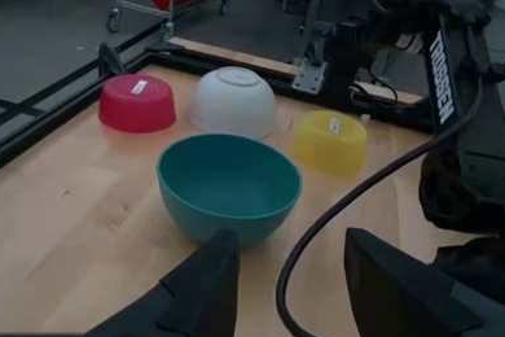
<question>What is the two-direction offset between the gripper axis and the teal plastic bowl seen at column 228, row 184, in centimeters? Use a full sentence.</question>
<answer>The alignment correction needed for the teal plastic bowl seen at column 228, row 184 in the gripper's own frame is 4.4 centimeters to the left and 12.6 centimeters down.</answer>
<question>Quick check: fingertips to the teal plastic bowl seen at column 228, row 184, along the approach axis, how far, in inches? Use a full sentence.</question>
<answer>Measured along the approach axis, the fingertips are short of the teal plastic bowl seen at column 228, row 184 by 14.6 inches.</answer>
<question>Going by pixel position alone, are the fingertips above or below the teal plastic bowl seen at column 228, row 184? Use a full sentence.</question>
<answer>In the image, the fingertips are below the teal plastic bowl seen at column 228, row 184.</answer>
